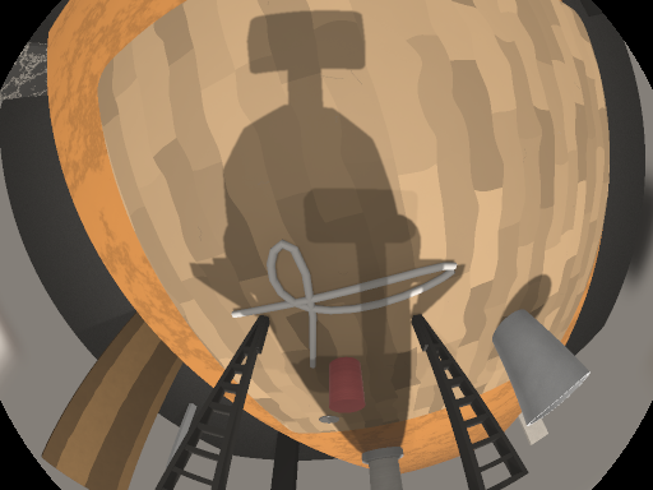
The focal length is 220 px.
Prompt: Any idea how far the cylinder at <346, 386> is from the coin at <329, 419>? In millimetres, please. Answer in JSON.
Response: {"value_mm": 139}

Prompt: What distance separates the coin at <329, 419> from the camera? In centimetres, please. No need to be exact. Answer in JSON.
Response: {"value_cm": 22}

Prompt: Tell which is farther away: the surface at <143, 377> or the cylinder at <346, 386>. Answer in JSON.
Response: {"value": "surface at <143, 377>"}

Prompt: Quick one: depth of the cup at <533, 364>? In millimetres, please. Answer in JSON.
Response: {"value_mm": 101}

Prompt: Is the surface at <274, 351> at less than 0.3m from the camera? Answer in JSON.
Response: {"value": true}

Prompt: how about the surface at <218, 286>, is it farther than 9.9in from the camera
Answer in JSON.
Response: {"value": false}

